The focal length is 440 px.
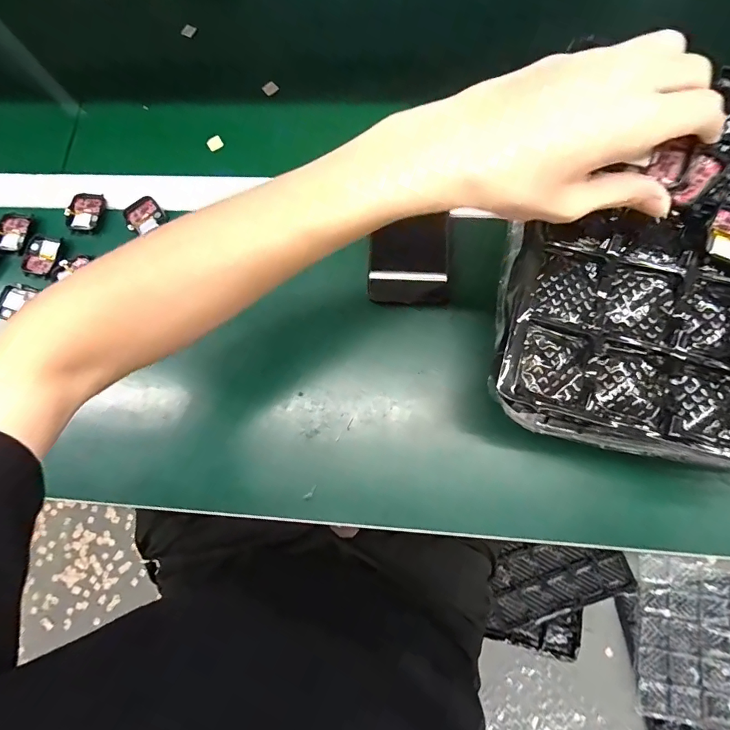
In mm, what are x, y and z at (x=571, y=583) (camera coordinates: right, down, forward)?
(452, 474, 1009)

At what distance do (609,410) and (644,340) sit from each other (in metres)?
0.05

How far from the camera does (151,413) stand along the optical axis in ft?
1.44

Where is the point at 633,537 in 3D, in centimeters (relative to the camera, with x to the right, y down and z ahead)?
(22.9, 14.5, 39.0)

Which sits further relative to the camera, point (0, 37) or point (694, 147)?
point (0, 37)

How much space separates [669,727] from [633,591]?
0.25 meters

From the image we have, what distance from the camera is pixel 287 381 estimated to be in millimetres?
465

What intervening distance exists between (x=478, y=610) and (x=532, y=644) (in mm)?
571

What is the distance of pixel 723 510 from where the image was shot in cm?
38.7

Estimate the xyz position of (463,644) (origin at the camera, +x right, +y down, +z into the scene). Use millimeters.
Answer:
(116, 328, 548)

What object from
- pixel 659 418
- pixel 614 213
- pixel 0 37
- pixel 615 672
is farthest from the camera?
pixel 615 672

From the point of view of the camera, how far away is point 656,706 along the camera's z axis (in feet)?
3.12

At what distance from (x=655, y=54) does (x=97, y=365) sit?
342 mm

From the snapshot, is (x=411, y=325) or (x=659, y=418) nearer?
(x=659, y=418)

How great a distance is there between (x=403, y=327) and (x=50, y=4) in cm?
85.9

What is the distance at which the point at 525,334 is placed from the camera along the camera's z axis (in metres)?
0.29

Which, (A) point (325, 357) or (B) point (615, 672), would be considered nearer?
(A) point (325, 357)

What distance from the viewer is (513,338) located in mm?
283

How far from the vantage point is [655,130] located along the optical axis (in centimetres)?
20.2

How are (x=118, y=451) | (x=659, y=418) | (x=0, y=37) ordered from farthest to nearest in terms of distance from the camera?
1. (x=0, y=37)
2. (x=118, y=451)
3. (x=659, y=418)

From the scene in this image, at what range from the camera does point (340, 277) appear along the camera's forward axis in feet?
1.44

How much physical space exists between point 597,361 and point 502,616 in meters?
0.92

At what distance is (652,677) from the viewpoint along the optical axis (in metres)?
0.96
